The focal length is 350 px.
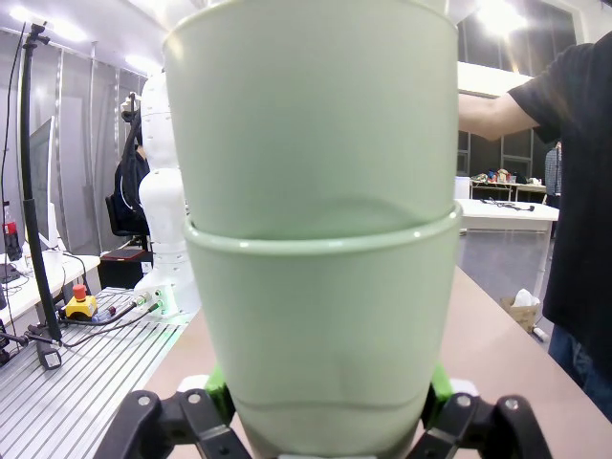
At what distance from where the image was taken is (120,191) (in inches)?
106.74

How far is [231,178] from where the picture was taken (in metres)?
0.068

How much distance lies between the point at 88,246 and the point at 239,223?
467.8 centimetres

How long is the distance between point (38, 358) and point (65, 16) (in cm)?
355.2

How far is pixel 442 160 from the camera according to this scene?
70 mm

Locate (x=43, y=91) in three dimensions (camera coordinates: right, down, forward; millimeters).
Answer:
(-2881, -1623, 2680)

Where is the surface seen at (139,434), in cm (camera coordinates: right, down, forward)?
(-4.6, 5.4, 7.5)

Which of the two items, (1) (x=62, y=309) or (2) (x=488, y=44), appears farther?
(2) (x=488, y=44)

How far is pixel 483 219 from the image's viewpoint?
5.799ft

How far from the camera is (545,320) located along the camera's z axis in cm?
230.3

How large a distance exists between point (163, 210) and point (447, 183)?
2.722 ft

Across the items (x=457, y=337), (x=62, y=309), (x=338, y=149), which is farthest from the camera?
(x=62, y=309)

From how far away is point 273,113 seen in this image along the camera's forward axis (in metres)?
0.060

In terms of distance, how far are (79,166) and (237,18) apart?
453.2cm

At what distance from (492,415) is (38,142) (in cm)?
120.8

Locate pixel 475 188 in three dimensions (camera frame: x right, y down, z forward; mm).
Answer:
(3065, -914, 5615)

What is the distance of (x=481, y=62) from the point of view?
4.990m

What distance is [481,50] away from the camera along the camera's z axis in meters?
4.873

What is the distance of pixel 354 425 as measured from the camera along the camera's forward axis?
3.34 inches

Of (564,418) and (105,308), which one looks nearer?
(564,418)

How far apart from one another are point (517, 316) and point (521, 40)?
500.5 cm

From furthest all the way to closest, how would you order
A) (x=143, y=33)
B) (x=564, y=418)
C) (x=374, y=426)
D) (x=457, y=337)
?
(x=143, y=33)
(x=457, y=337)
(x=564, y=418)
(x=374, y=426)

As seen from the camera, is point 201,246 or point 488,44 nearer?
point 201,246
